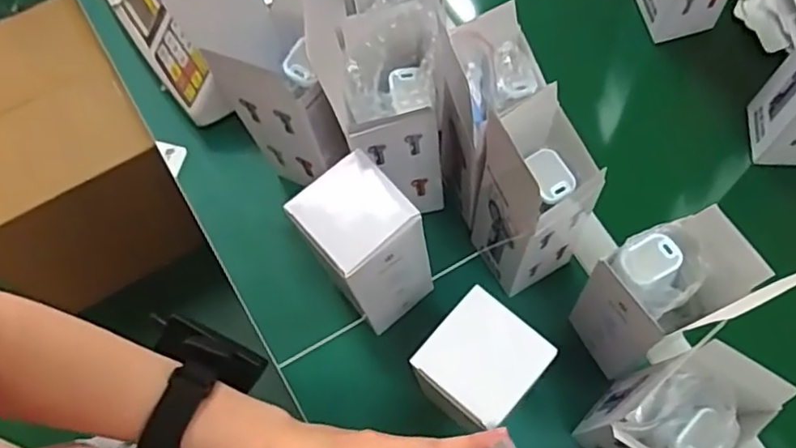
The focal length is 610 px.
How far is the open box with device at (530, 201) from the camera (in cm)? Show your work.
Endpoints: (489, 119), (569, 259)
Actual size ≈ 13.0 cm
Apparent size = √((569 − 489)² + (259 − 119)²) = 161 px
Distance from the camera = focal length × actual size / apparent size = 610 × 13.0 / 161 = 49.3 cm
